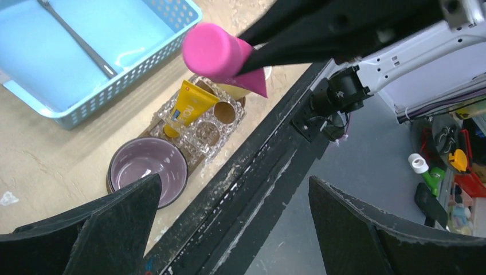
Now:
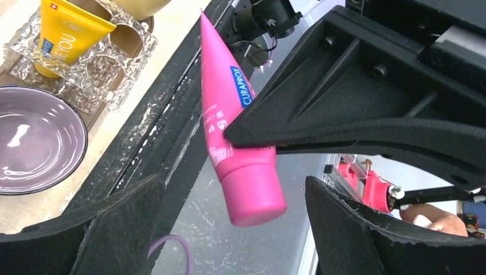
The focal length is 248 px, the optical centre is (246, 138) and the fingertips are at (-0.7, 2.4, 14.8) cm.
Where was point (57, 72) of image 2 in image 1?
[178, 131]
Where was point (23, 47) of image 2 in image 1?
[163, 114]
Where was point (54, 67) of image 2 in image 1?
[177, 127]
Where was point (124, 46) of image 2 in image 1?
[222, 117]
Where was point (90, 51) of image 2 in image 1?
[200, 118]
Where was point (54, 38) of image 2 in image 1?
[182, 108]
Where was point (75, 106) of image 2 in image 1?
[184, 155]
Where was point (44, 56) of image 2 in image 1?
[173, 120]
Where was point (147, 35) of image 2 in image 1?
[239, 109]
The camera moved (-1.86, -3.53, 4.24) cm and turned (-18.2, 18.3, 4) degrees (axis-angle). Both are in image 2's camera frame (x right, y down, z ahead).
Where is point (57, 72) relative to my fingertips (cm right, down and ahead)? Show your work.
Same point in image 1: (178, 131)
Lens distortion: small
Corrected for the turn = (178, 131) rotated by (18.2, -18.3, -4) degrees = (68, 49)
Disparity in y = 49 − 72 = -23 px
Pixels from centre = 49 − 138 = -89 px
Depth = (focal length × move down − pixels from centre × move ahead) ÷ disparity = (248 × (-3.53) − (-89) × 4.24) ÷ (-23) = (-875.44 − (-377.36)) ÷ (-23) = -498.08 ÷ (-23) = 21.7 cm
Right of the camera ≈ -16.7 cm
Down from the camera ≈ -5.9 cm
From the fingertips = (right, down, depth) − fingertips = (-16.7, -5.9, 21.7) − (-0.7, 2.4, 14.8) = (-16.0, -8.3, 6.9) cm
Between the fingers? no
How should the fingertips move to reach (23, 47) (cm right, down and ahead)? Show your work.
Same point in image 1: (163, 114)
Lens distortion: small, but the point shifts too little to triangulate reliably
Depth ≈ 20.7 cm
Right of the camera ≈ -18.9 cm
Down from the camera ≈ -7.7 cm
From the fingertips = (right, down, depth) − fingertips = (-18.9, -7.7, 20.7) − (-0.7, 2.4, 14.8) = (-18.2, -10.1, 5.9) cm
Between the fingers? no
